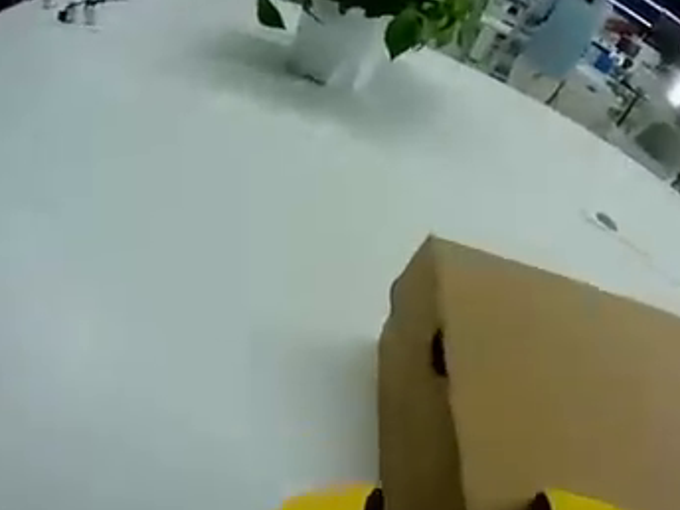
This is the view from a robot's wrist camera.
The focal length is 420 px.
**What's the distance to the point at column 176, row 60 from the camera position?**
around 54.5 centimeters

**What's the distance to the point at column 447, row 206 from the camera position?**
around 42.1 centimeters

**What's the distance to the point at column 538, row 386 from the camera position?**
around 13.4 centimeters

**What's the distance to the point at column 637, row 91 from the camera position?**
around 234.4 centimeters

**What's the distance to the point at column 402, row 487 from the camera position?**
around 14.9 centimeters

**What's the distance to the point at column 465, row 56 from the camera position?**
around 295.5 centimeters

